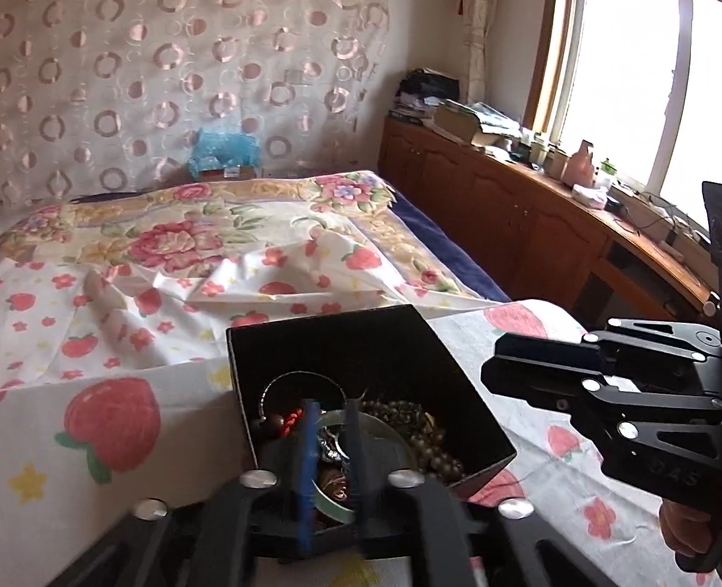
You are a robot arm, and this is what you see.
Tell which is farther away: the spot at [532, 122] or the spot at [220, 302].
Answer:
My answer is the spot at [532, 122].
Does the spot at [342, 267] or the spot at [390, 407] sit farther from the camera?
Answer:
I think the spot at [342, 267].
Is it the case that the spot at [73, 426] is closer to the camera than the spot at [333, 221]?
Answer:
Yep
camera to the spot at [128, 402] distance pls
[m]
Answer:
Maybe 0.196 m.
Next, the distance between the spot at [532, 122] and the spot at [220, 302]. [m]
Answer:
Around 1.786 m, point to point.
